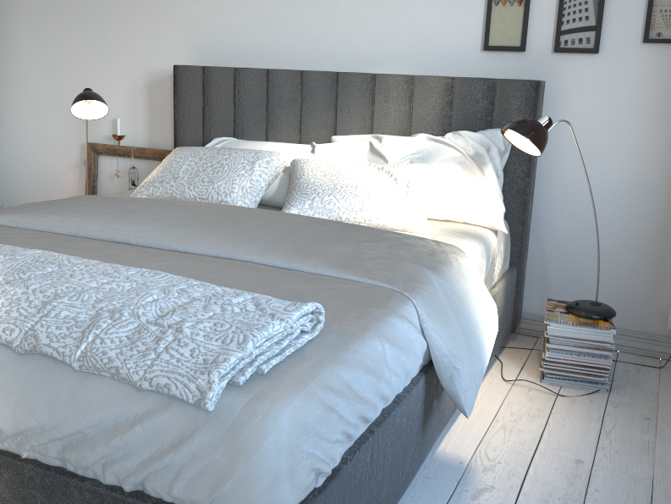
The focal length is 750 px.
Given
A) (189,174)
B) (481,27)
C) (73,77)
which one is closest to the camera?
(189,174)

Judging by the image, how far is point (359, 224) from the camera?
2.54 metres

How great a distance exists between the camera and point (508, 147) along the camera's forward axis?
288cm

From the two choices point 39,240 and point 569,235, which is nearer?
point 39,240

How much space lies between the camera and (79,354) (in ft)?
4.30

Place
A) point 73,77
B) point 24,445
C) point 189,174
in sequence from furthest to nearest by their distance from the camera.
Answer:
point 73,77 > point 189,174 > point 24,445

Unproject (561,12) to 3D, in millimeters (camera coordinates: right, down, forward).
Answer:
(869, -921, 2880)

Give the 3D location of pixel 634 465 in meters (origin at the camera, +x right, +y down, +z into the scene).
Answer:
(0.84, 0.60, 2.13)

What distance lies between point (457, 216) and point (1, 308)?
1683mm

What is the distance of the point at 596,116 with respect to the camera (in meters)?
2.92

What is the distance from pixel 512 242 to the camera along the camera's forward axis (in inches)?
118

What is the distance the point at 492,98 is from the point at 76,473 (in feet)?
7.00

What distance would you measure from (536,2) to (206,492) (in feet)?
7.85

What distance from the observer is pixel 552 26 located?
2.92m

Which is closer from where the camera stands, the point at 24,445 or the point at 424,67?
the point at 24,445

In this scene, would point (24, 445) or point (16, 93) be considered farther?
point (16, 93)

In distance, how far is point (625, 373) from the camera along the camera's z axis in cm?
279

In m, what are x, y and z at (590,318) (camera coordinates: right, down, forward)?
(0.91, 0.24, 2.69)

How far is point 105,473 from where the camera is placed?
51.8 inches

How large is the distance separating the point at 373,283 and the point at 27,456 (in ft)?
2.83

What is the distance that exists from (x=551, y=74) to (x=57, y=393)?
7.62 ft

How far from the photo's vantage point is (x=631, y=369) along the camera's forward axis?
2.84 meters

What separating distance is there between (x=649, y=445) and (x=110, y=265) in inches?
64.7
